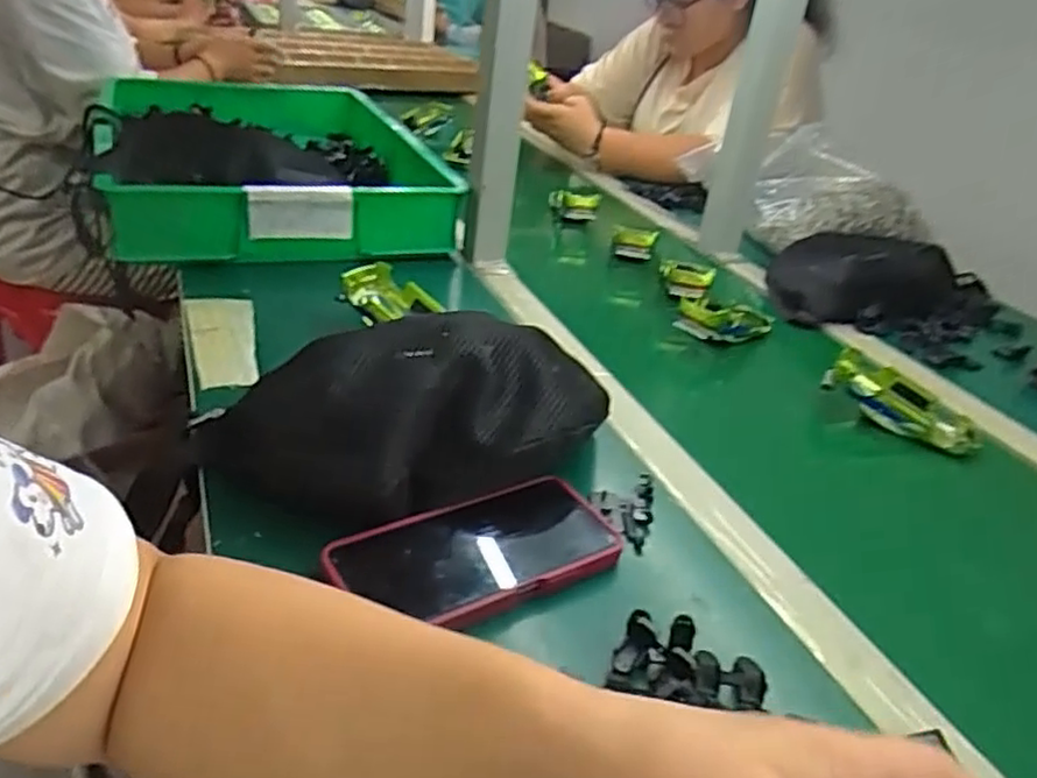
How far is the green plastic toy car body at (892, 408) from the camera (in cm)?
67.4
